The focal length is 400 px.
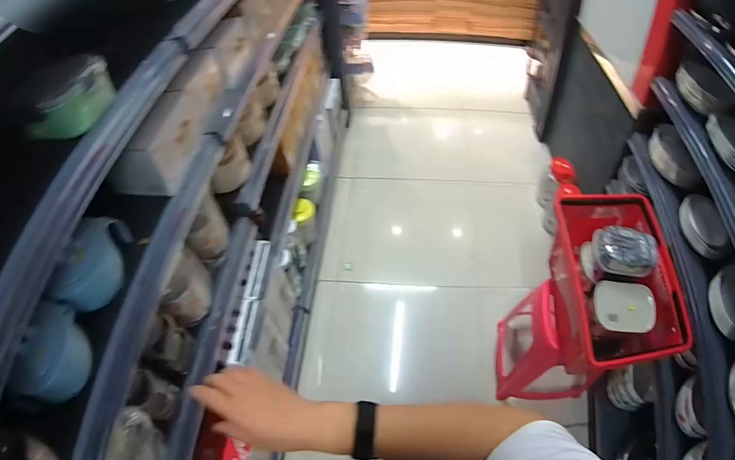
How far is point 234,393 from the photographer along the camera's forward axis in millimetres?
404

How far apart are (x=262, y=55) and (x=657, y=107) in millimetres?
1353

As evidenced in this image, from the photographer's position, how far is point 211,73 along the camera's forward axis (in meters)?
0.842

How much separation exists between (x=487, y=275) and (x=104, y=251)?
1.751m

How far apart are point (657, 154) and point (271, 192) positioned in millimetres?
1373

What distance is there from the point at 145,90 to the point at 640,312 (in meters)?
1.229

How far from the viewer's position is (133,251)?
0.633 metres

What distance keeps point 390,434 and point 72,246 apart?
548 mm

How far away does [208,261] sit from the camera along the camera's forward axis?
0.942 meters

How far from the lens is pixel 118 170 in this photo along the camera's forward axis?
63.0 cm

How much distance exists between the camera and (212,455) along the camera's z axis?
974 millimetres

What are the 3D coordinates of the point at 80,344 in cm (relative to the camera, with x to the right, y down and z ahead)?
(-43.0, 18.7, 48.4)

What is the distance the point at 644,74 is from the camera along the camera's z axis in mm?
1112

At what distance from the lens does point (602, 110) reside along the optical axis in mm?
1480

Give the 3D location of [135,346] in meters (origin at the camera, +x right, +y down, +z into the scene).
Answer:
(-0.375, 0.200, 0.565)

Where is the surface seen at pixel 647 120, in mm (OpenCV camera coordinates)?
(1047, -371, 1185)

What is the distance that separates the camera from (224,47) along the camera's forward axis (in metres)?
0.888
